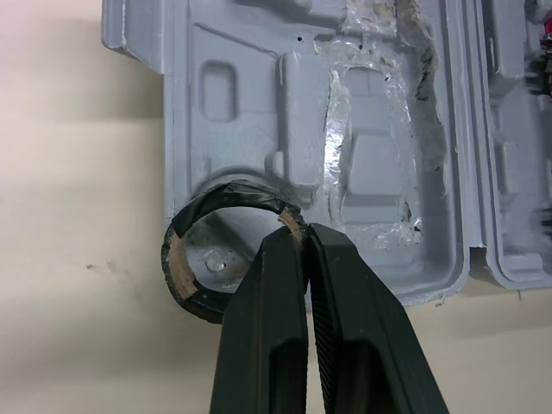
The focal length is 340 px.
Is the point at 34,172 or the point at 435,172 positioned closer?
the point at 34,172

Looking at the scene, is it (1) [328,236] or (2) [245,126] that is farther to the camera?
(2) [245,126]

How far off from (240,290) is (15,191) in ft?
0.32

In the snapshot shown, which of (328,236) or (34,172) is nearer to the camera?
(328,236)

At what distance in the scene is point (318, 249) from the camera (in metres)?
0.08

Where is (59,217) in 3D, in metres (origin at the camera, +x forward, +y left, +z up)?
(0.120, 0.077, -0.003)

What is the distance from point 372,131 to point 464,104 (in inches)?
1.78

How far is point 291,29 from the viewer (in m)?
0.13

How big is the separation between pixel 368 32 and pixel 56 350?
0.570ft

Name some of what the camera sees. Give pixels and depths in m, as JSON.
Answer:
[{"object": "tape roll", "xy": [226, 249], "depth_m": 0.120}]

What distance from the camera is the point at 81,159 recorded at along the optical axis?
123mm

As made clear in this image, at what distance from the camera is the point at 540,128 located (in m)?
0.16

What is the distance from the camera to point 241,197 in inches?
4.10

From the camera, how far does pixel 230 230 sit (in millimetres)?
119

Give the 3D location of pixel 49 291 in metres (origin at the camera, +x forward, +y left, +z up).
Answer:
(0.118, 0.079, -0.029)

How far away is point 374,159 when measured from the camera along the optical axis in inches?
5.58

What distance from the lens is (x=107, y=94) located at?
126 mm

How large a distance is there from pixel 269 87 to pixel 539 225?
0.14 m
